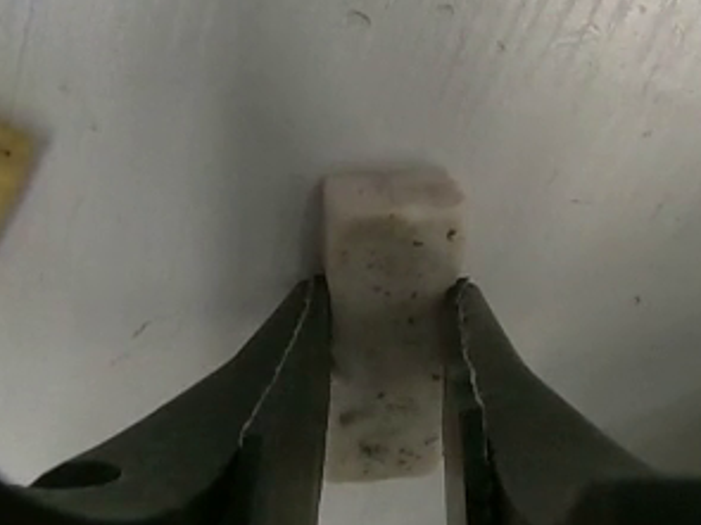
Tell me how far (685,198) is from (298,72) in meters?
0.067

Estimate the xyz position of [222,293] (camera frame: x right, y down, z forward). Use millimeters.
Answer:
(-20, 5, 150)

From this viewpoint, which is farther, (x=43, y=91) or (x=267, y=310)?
(x=267, y=310)

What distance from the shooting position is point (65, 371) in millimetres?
156

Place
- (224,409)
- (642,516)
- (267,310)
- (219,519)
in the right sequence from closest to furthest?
(642,516) < (219,519) < (224,409) < (267,310)

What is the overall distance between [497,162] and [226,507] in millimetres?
89

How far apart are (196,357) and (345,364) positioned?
26 millimetres

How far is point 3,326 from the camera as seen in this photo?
5.87 inches

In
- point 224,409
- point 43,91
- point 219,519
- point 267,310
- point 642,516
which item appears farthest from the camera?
point 267,310

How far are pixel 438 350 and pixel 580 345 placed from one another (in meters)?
0.031

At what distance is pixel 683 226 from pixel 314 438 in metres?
0.080

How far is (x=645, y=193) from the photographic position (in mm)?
147

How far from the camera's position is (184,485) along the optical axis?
7.3 cm

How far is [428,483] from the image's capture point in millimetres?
181

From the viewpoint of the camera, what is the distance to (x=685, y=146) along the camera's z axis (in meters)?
0.143

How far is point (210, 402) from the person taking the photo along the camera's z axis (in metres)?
0.097

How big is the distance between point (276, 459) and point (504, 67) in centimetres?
7.3

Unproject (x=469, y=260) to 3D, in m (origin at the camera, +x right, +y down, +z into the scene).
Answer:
(0.019, 0.000, 0.151)

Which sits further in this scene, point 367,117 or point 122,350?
point 122,350

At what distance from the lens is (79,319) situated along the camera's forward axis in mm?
150

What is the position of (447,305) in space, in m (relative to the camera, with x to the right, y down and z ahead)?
(0.014, 0.006, 0.137)

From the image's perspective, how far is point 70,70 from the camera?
126 millimetres

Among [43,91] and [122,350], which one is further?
[122,350]
